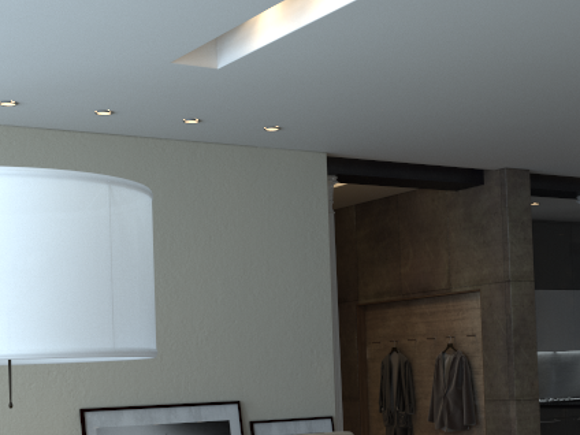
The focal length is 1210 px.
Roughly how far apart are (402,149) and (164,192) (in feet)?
6.21

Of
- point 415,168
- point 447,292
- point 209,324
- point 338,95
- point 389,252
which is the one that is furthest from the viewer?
point 389,252

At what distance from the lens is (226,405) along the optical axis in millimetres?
8635

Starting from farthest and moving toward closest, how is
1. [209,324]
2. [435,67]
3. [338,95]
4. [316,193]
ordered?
[316,193]
[209,324]
[338,95]
[435,67]

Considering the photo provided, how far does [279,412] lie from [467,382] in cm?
239

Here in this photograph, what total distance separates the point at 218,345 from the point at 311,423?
945 mm

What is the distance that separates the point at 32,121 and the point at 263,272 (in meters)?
1.99

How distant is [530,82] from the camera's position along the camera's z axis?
7.24 metres

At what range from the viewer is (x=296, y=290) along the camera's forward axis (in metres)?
9.07

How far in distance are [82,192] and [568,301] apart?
12.2 m

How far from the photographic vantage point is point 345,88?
287 inches

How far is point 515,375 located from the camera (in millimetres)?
10019

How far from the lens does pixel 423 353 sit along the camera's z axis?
1131cm

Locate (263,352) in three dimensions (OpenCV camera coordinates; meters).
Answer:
(-0.19, 0.98, 8.86)

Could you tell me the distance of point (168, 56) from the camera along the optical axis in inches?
257

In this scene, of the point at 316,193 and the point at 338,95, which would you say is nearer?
the point at 338,95

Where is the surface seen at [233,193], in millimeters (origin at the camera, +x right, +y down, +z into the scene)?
(-405, -168, 8911)

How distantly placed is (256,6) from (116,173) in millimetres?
3052

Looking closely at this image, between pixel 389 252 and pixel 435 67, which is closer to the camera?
pixel 435 67

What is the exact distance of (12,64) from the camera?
665 centimetres

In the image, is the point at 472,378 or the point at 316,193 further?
the point at 472,378

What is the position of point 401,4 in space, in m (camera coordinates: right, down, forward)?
(0.52, -0.98, 5.69)

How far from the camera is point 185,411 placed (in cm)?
846
